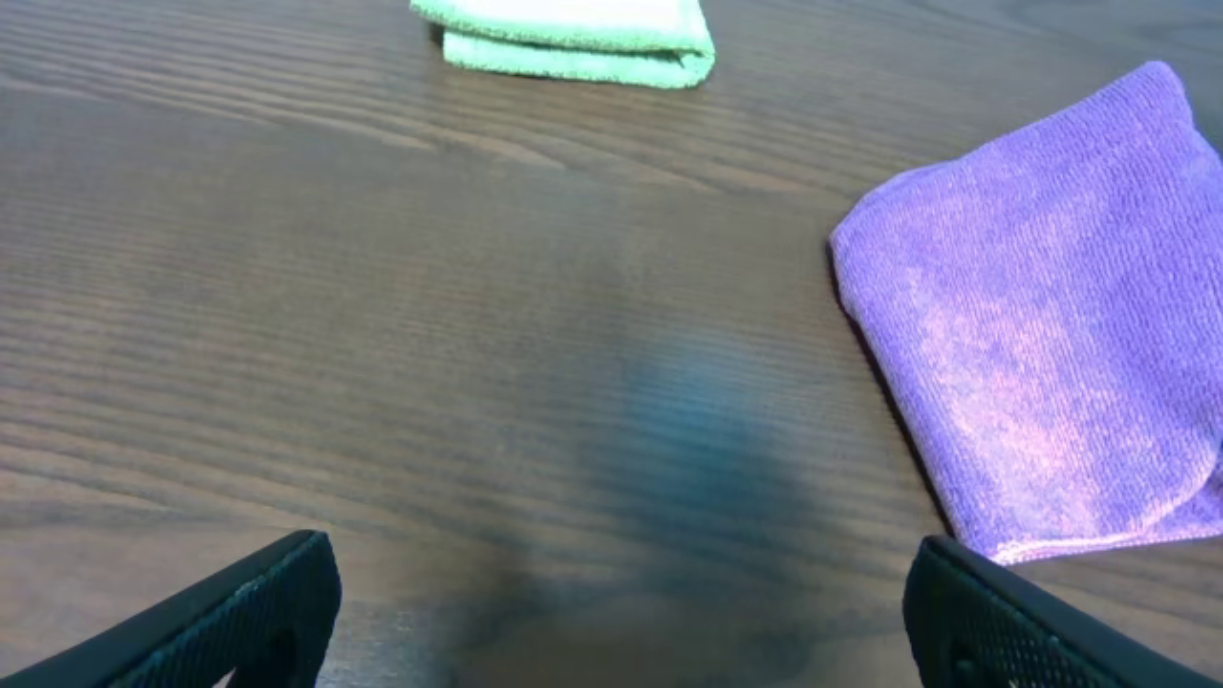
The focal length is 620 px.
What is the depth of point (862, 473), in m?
0.22
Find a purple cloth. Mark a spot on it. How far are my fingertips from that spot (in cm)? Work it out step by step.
Where the fingertips would meet: pixel (610, 564), depth ≈ 9.5 cm
Purple cloth: pixel (1029, 257), depth ≈ 24.9 cm
Ahead = object depth − fingertip depth = 24.9 − 9.5 = 15.4 cm
Right of the fingertips ≈ 16.8 cm
Down from the fingertips ≈ -6.9 cm
Distance = √(ahead² + right² + down²) = √(15.4² + 16.8² + (-6.9)²) = 23.8 cm
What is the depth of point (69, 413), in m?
0.20
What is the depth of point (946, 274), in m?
0.25
